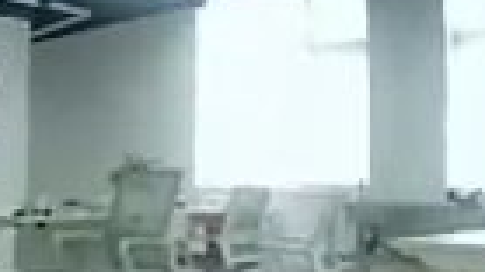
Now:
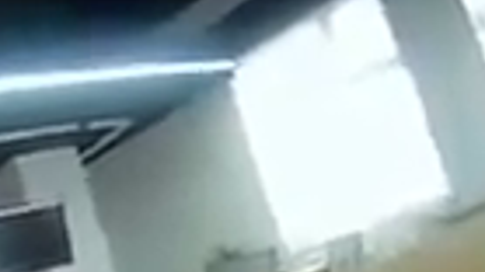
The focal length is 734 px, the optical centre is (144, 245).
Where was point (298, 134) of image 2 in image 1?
[244, 79]
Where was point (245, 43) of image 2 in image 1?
out of view
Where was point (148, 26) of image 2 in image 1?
out of view
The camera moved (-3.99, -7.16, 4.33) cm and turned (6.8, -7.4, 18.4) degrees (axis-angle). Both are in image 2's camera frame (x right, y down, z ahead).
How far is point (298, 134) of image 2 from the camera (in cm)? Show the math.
Same point in image 1: (244, 79)
Lens distortion: small
With the camera's turn undone = (244, 79) rotated by (-6.8, 7.4, -18.4) degrees = (294, 127)
Parallax in y = 127 − 134 = -7 px, too small to triangulate
Depth by eye ≈ 516.3 cm
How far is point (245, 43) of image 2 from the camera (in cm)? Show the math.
Same point in image 1: out of view, so can't triangulate
Depth by eye ≈ 526.6 cm
